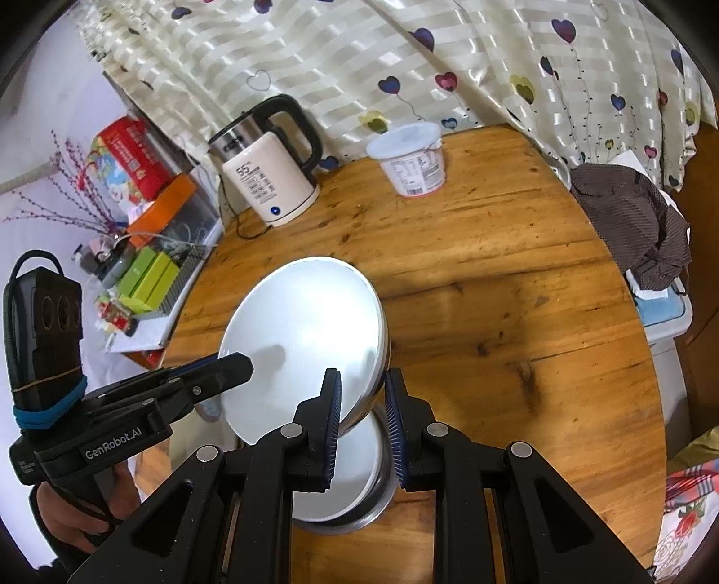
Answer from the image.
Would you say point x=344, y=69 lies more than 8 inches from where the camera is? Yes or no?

Yes

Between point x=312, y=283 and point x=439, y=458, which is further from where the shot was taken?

Point x=312, y=283

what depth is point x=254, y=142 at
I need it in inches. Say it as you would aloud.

Sixteen inches

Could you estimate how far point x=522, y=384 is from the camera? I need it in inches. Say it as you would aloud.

Eight inches

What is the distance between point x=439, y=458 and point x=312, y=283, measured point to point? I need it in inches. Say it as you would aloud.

Five inches

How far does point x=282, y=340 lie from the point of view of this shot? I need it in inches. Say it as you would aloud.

Seven inches

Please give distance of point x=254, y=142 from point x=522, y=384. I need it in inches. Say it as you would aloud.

Twenty-one inches

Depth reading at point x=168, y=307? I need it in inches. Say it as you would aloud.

Twenty-three inches

